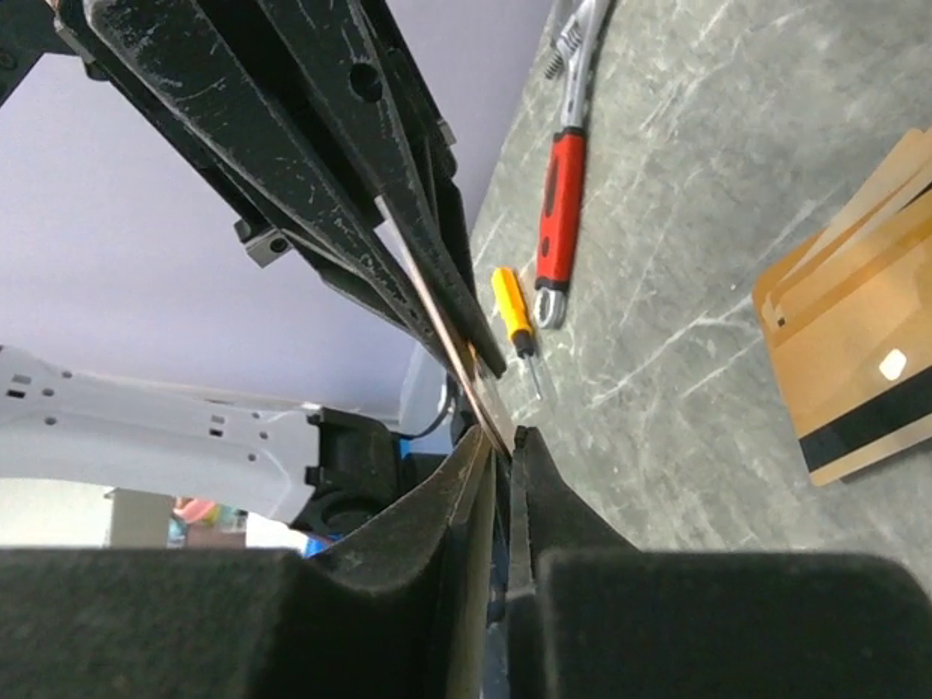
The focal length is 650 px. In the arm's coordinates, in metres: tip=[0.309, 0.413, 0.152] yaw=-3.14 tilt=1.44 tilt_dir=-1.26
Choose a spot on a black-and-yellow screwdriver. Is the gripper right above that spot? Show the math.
Black-and-yellow screwdriver: pixel (505, 284)
Where the gripper would land: (919, 480)
Gap right in the image ≈ -0.297 m
Gap up in the image ≈ 0.201 m
Image right, in the arm's axes = (cos(yaw), sin(yaw)) = (cos(-3.14), sin(-3.14)) = (-1.000, -0.002)
Image up, in the arm's axes = (-sin(yaw), cos(yaw)) = (0.002, -1.000)
Move = gap right * image right + gap up * image up = -0.297 * (-1.000, -0.002) + 0.201 * (0.002, -1.000) = (0.297, -0.200) m
Goal = tip + move = (0.309, 0.413) + (0.297, -0.200) = (0.606, 0.213) m
Distance to move = sqrt(0.297^2 + (-0.200)^2) = 0.358 m
Lined up (within 0.02 m)? 0.358 >= 0.02, so no
